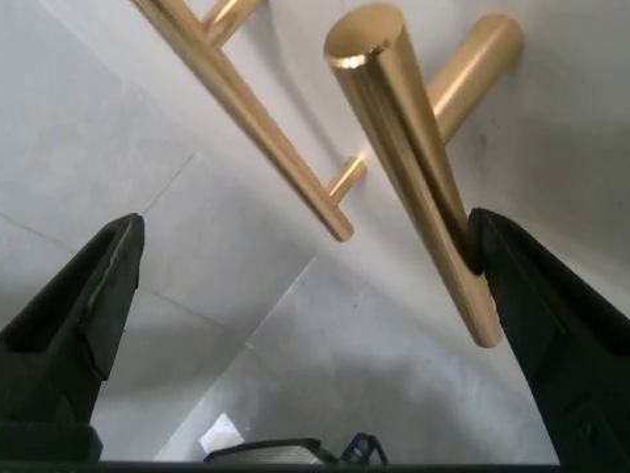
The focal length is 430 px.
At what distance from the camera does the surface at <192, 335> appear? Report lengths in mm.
The estimated depth of the surface at <192, 335> from the camera is 738 millimetres.
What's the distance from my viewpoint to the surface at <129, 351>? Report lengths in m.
Along the camera's viewing axis, the surface at <129, 351> is 0.673 metres out.
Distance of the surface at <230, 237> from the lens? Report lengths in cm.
The z-distance from the camera to the surface at <230, 237> is 67.9 centimetres.
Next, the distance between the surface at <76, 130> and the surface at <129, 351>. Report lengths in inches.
As the crow flies, the surface at <76, 130> to the surface at <129, 351> is 14.8 inches.
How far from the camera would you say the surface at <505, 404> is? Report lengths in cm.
Seen from the camera, the surface at <505, 404> lies at a depth of 66.4 centimetres.
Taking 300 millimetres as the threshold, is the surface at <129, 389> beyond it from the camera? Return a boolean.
true
